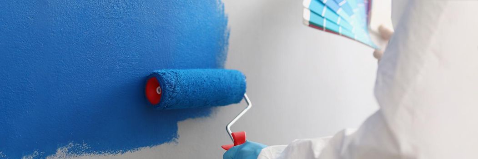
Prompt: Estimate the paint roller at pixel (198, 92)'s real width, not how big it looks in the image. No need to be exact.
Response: About 19 centimetres across.

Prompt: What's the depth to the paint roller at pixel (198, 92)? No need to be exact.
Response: Roughly 113 centimetres from the viewpoint.

